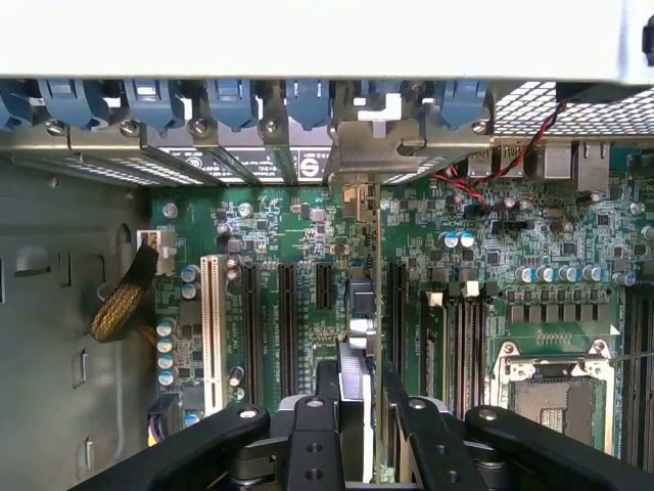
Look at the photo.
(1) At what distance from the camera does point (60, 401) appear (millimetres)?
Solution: around 154mm
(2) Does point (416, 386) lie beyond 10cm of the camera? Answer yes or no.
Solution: yes
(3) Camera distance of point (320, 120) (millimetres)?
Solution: around 109mm
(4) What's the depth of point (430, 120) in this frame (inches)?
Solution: around 4.5in
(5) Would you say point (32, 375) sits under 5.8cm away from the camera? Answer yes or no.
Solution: no
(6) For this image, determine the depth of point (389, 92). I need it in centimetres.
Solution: around 11.4cm
